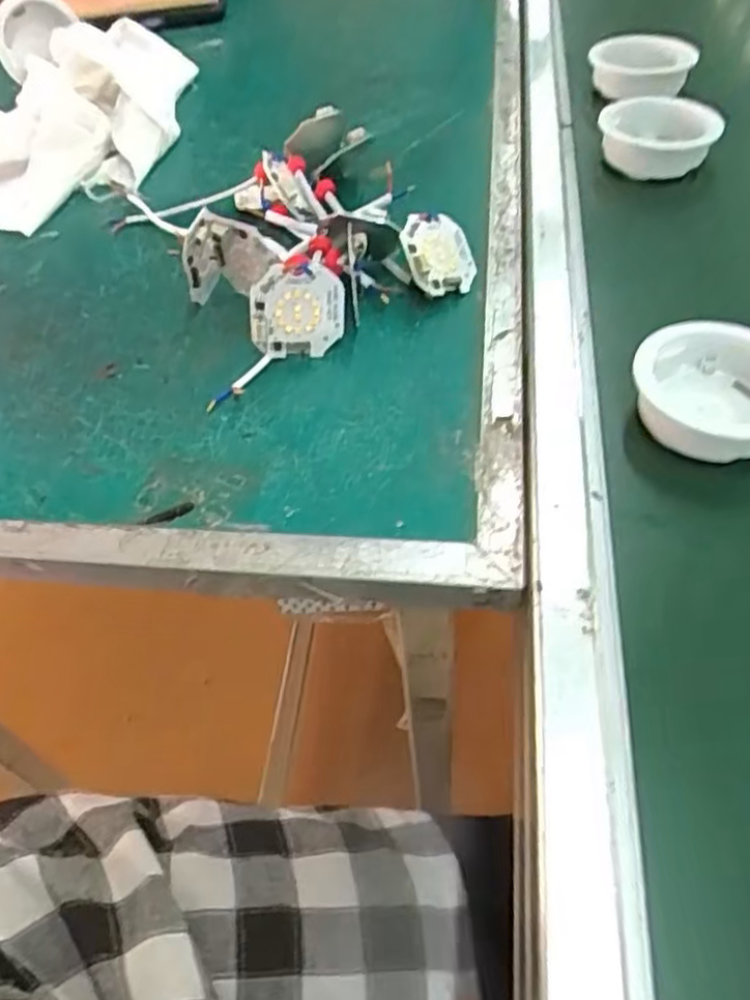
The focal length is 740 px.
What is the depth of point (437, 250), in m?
0.41
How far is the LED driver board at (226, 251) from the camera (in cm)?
41.4
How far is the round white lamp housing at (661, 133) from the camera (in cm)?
48.8
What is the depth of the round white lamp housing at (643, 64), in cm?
55.0
